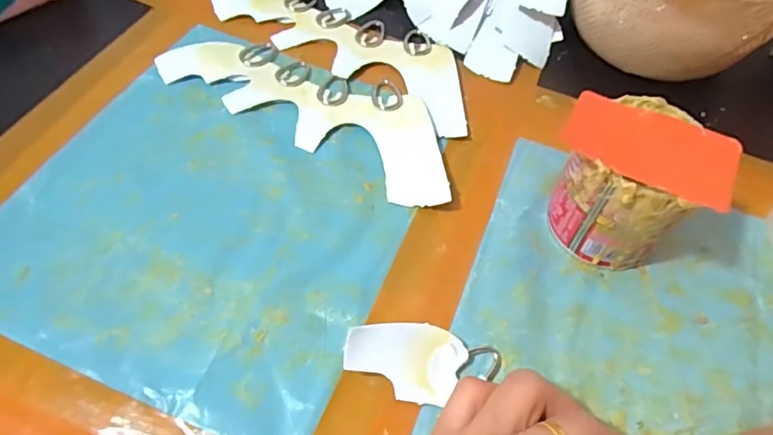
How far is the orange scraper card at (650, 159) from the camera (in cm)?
26.0
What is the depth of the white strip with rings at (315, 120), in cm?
36.3
